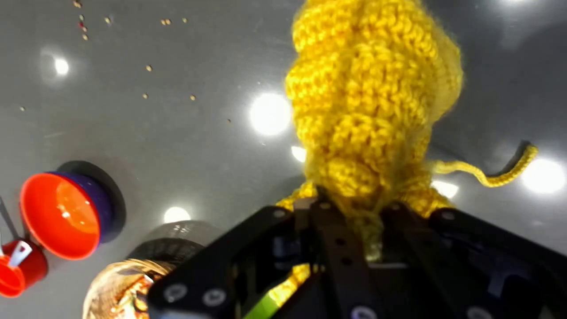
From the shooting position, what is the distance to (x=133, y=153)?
1.573ft

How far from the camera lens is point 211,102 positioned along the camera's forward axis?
0.431 meters

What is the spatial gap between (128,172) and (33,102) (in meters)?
0.187

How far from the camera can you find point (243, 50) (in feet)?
1.326

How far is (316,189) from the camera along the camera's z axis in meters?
0.140

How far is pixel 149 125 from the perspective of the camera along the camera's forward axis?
461 mm

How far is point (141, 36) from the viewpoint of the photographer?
431mm

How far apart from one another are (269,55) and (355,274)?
1.167 ft

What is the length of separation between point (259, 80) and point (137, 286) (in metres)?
0.341

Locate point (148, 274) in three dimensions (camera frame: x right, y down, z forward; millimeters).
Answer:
(-194, 164, 464)

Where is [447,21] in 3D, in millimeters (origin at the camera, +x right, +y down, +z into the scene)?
(176, -149, 350)

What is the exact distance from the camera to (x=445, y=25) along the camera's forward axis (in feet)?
1.155

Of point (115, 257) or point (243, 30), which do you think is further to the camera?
point (115, 257)

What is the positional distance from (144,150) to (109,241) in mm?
183

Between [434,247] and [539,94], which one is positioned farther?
[539,94]

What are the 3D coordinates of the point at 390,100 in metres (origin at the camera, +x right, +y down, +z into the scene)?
(0.043, -0.024, 0.133)

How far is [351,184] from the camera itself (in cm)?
12.6

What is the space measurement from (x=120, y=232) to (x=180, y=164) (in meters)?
0.173

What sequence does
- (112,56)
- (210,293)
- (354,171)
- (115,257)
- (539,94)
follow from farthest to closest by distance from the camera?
(115,257) → (112,56) → (539,94) → (354,171) → (210,293)

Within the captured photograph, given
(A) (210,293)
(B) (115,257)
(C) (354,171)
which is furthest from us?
(B) (115,257)

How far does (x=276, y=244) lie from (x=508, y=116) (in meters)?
0.363

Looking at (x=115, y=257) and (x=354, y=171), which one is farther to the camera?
(x=115, y=257)

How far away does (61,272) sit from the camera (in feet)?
1.930
